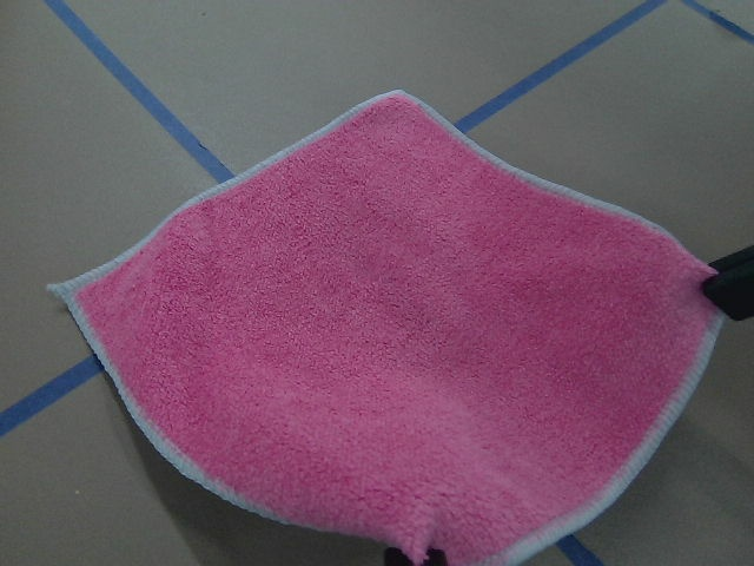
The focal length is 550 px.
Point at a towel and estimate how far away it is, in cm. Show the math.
Pixel: (394, 339)
Edge pixels: (168, 218), (640, 467)
Apparent size = √((640 − 168)² + (467 − 218)²) = 534 px
Real size ≈ 24.8 cm
Distance from the camera = focal length × real size ÷ apparent size = 550 × 24.8 ÷ 534 = 25.5 cm
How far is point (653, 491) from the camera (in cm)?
24.6
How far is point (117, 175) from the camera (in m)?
0.308
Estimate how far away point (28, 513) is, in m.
0.222
